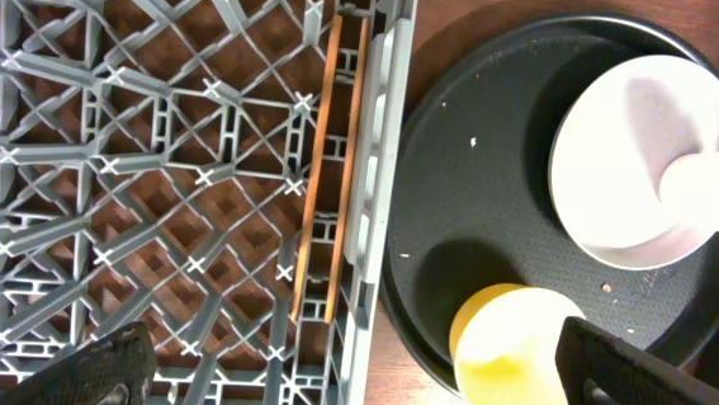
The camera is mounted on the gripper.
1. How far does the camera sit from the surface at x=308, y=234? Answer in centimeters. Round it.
33 centimeters
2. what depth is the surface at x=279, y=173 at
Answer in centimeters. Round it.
34 centimeters
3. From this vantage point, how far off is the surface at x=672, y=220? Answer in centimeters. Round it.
39 centimeters
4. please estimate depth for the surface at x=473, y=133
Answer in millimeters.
355 millimeters
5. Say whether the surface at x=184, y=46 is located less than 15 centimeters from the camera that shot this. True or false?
false
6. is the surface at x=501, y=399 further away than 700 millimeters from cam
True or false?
false
